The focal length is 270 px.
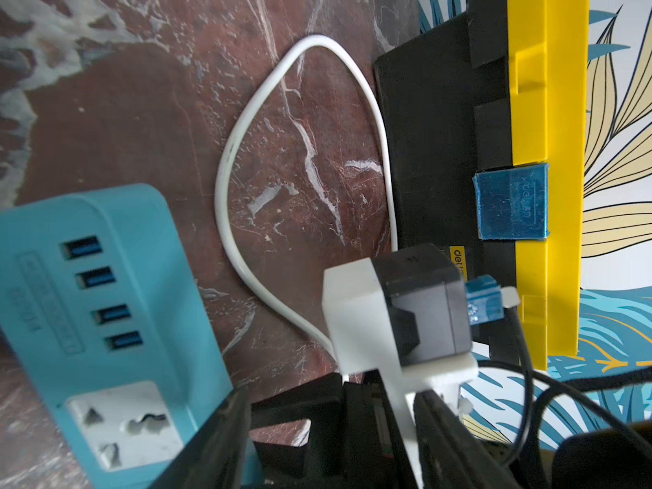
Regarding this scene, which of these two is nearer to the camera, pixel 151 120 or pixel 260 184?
pixel 151 120

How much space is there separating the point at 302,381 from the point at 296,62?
0.796 ft

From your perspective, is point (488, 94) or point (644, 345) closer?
point (488, 94)

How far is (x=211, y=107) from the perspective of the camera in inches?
6.50

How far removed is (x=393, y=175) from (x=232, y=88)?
21.4 centimetres

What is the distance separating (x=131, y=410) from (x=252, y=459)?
0.062 metres

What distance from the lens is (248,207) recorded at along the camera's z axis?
185mm

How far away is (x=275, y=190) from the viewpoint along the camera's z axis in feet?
0.667

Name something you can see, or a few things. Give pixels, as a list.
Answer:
- thick white cord [220,191]

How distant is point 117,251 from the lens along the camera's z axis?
82mm

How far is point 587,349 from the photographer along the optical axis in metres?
0.437

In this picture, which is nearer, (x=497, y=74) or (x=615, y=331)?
(x=497, y=74)

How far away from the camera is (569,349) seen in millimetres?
278

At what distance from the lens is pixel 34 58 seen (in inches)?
4.32

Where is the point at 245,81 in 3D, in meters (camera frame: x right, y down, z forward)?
(-0.054, -0.102, 0.184)

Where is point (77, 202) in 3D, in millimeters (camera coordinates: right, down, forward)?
(-70, -11, 78)

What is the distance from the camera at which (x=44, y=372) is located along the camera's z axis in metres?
0.091

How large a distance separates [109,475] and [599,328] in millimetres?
601
